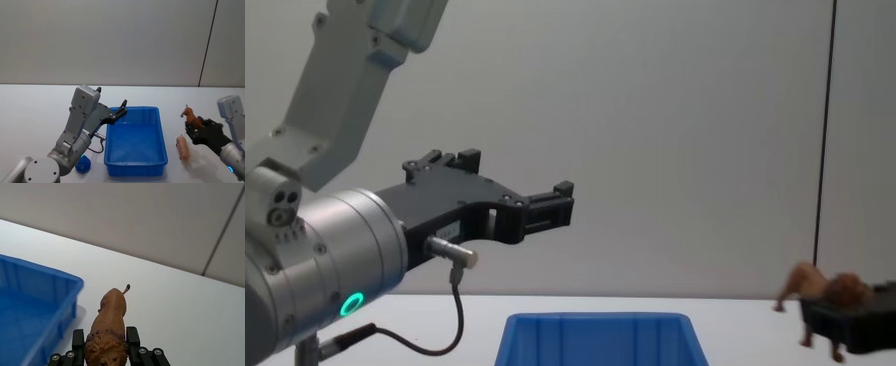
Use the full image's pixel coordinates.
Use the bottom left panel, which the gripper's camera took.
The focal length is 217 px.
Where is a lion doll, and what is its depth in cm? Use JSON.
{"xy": [110, 314], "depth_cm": 17.1}
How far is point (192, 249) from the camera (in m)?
0.494
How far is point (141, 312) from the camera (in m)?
0.409
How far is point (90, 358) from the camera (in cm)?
14.8
